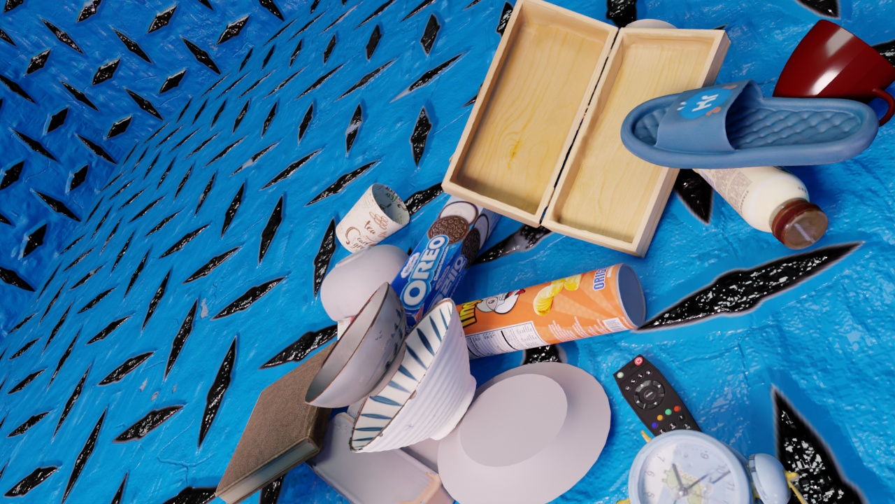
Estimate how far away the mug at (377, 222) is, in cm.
102.9
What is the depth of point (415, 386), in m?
0.610
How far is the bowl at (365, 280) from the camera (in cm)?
87.3
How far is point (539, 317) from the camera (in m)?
0.634
